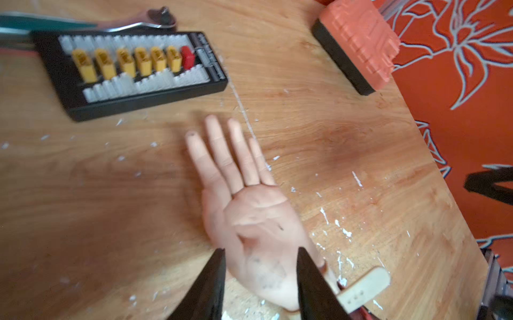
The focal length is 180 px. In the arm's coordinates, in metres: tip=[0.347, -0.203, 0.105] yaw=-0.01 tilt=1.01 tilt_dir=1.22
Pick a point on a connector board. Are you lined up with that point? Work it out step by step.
Connector board: at (143, 74)
Where the gripper would land if lowered vertically: (230, 253)
Gap right in the picture ≈ -0.090 m
Gap up in the picture ≈ 0.141 m
Picture right, in the arm's axes = (cos(yaw), sin(yaw)) = (cos(-0.01), sin(-0.01)) = (1.000, -0.010)
Picture up, in the arm's axes = (-sin(yaw), cos(yaw)) = (0.010, 1.000)
Move = gap right × picture right + gap up × picture up = -0.090 × (1.000, -0.010) + 0.141 × (0.010, 1.000) = (-0.089, 0.142) m
New position = tip + move = (0.347, -0.203) + (-0.089, 0.142) = (0.258, -0.061) m
Distance to move = √((-0.089)² + 0.142²) = 0.168 m
Lined up (within 0.02 m)? 0.168 ≥ 0.02, so no
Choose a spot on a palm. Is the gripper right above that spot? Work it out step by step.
Palm: at (252, 221)
Where the gripper would land if lowered vertically: (230, 253)
Gap right in the picture ≈ 0.019 m
Gap up in the picture ≈ 0.022 m
Picture right, in the arm's axes = (cos(yaw), sin(yaw)) = (cos(-0.01), sin(-0.01)) = (1.000, -0.010)
Picture up, in the arm's axes = (-sin(yaw), cos(yaw)) = (0.010, 1.000)
Move = gap right × picture right + gap up × picture up = 0.019 × (1.000, -0.010) + 0.022 × (0.010, 1.000) = (0.019, 0.022) m
New position = tip + move = (0.347, -0.203) + (0.019, 0.022) = (0.366, -0.181) m
Distance to move = √(0.019² + 0.022²) = 0.029 m
Lined up (within 0.02 m)? 0.029 ≥ 0.02, so no
